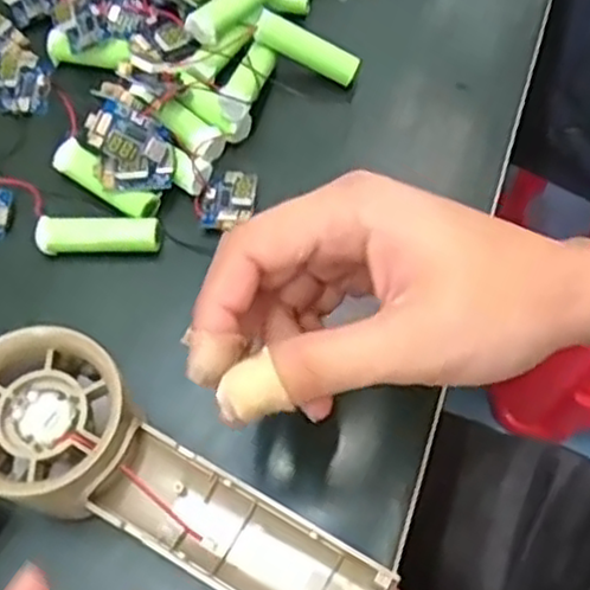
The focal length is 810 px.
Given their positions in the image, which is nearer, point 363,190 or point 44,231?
point 363,190

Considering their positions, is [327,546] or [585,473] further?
[585,473]

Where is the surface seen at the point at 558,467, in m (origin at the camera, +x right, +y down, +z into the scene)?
(0.169, 0.111, 0.509)

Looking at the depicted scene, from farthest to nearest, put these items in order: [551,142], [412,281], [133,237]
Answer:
[551,142], [133,237], [412,281]

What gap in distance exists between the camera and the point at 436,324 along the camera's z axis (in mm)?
234

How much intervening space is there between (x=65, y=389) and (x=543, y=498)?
33.2 cm

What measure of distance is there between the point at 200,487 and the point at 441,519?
285 mm

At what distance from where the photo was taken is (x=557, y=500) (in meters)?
0.49

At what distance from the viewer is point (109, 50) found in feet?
1.26

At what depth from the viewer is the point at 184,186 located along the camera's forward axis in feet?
1.17

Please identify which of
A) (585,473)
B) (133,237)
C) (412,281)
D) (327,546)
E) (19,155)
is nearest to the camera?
(412,281)

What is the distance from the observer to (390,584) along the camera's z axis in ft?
0.87

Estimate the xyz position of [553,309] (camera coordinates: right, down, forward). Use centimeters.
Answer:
(7.8, 0.4, 24.0)

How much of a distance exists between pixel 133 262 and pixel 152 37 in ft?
0.35

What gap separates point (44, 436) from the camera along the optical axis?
0.910 feet

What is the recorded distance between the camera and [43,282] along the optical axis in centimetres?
35.3

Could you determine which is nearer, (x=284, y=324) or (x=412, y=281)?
(x=412, y=281)

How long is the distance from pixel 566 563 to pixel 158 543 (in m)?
0.29

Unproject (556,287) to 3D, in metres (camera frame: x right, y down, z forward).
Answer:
(0.080, -0.002, 0.242)

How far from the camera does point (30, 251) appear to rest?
1.166 ft

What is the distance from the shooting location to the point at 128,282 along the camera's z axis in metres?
0.35

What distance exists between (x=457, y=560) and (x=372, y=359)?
0.31 meters

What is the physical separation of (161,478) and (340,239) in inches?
4.52
